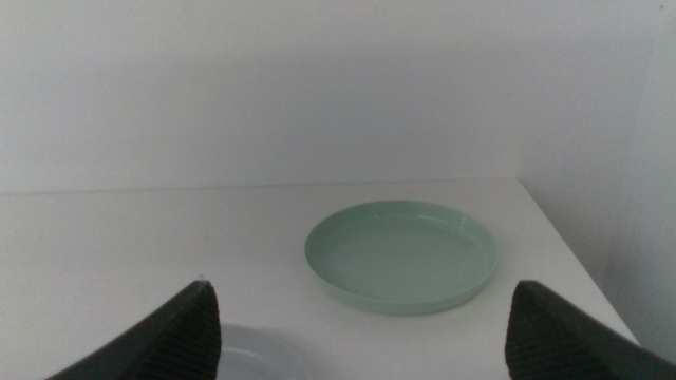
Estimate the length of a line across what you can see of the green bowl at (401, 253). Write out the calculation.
Actual size ≈ 18.5 cm
Edges: (305, 253), (496, 261)
Size in pixels = √((496 − 305)² + (261 − 253)²) = 191 px
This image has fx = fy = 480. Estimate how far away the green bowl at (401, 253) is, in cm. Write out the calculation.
Depth = focal length × actual size ÷ size in pixels = 480 × 18.5 ÷ 191 = 46.5 cm
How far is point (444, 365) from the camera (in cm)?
35.9
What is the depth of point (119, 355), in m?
0.081
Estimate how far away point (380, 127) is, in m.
0.615
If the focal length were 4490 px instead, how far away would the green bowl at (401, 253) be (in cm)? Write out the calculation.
Depth = focal length × actual size ÷ size in pixels = 4490 × 18.5 ÷ 191 = 434.9 cm
